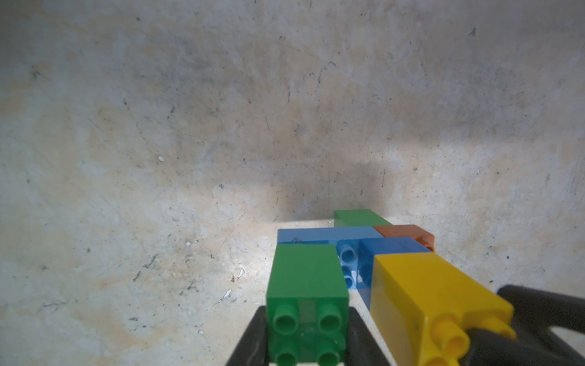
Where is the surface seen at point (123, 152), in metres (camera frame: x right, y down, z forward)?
(-0.119, -0.019, 0.151)

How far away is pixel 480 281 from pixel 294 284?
236 mm

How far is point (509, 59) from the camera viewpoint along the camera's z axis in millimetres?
165

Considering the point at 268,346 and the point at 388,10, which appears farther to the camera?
the point at 388,10

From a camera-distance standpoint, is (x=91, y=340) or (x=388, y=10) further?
(x=91, y=340)

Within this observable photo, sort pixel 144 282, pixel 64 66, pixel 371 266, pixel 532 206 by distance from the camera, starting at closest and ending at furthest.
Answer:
pixel 371 266, pixel 64 66, pixel 144 282, pixel 532 206

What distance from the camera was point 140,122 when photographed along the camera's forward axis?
0.149m

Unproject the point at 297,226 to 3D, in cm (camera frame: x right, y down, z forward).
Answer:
(0.5, 3.4, 17.1)

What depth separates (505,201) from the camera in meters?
0.185

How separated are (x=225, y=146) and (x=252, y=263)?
91mm

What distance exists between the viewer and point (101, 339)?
172 millimetres

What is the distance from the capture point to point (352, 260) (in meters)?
0.102

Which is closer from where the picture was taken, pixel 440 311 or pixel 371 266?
pixel 440 311

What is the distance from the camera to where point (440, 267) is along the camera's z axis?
7.7 cm

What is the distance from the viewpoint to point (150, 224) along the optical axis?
0.526 feet

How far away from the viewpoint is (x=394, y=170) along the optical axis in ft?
0.560

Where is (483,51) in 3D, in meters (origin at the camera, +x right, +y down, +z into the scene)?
(0.150, -0.096, 0.162)

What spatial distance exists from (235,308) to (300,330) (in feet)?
0.445

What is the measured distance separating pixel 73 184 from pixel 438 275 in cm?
22.5

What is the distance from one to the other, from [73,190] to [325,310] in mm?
190

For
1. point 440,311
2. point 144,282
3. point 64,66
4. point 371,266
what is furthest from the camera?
point 144,282

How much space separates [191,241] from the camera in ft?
0.542

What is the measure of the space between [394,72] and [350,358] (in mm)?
172
